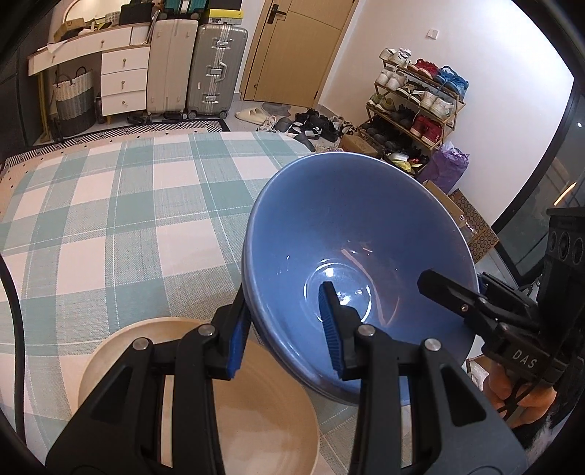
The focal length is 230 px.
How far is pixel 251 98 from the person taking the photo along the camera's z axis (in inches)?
96.31

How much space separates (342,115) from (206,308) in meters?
2.899

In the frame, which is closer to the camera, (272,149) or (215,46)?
(272,149)

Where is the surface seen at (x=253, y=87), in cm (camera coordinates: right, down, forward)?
(-40.8, -170.1, 232.7)

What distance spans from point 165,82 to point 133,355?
2055 millimetres

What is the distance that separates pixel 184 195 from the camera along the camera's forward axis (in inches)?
14.32

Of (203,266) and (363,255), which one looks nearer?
(363,255)

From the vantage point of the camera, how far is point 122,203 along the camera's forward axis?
305 millimetres

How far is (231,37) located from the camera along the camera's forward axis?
128.9 centimetres

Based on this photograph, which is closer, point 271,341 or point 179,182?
point 271,341

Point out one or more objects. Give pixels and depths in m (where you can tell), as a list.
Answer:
- checked tablecloth (110,227): 0.269 m
- shoe rack (413,106)
- beige plate (263,420)

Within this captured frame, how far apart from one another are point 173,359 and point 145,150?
49.8cm

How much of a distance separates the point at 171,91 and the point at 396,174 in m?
2.011

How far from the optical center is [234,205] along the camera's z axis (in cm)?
38.3

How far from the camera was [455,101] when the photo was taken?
48.07 inches

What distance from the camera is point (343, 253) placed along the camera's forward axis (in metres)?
0.210

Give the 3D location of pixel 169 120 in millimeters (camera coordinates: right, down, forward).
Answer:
(-1049, -952, 1648)

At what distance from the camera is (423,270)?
0.186m
